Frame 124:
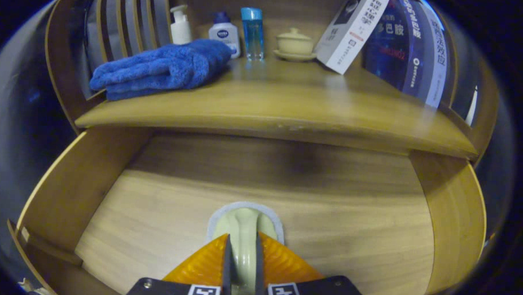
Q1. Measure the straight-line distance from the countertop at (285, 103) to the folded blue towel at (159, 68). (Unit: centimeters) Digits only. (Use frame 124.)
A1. 13.8

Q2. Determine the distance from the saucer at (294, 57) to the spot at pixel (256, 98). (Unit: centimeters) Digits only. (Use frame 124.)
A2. 20.9

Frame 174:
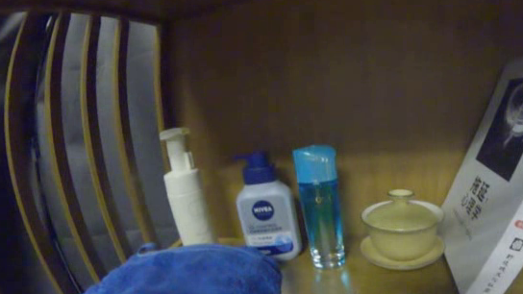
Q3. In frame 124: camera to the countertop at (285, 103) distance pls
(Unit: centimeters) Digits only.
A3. 16.0

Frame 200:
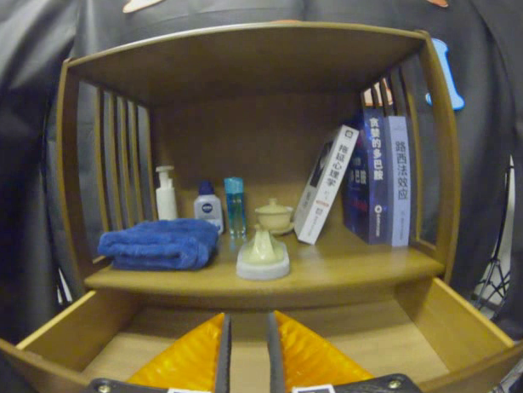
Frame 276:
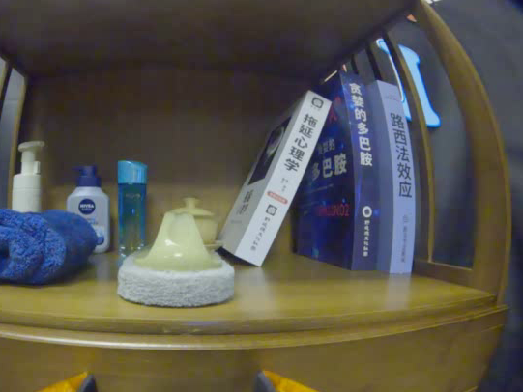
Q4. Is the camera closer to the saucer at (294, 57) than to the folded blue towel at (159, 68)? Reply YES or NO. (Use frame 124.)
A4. NO

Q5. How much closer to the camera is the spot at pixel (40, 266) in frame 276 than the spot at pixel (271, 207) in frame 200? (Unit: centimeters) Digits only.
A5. 40.2

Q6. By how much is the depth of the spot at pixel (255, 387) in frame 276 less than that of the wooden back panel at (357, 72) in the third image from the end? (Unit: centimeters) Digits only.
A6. 22.2

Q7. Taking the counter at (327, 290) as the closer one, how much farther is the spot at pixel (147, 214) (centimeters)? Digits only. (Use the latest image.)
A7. 24.6

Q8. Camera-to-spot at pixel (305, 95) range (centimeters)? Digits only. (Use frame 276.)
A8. 38.0

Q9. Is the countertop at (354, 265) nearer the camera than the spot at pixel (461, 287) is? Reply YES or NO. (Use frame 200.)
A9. YES

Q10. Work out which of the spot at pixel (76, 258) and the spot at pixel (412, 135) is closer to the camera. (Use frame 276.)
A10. spot at pixel (76, 258)

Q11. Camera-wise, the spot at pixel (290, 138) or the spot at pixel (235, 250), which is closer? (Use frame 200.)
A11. spot at pixel (235, 250)

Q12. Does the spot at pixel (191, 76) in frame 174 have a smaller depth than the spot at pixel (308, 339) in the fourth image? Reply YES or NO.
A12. NO

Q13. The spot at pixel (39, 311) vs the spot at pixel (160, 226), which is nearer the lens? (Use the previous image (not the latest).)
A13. spot at pixel (160, 226)

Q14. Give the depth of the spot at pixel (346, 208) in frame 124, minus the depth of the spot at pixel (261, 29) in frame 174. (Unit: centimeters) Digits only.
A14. -18.8

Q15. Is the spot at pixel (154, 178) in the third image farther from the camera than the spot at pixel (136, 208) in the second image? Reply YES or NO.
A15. YES

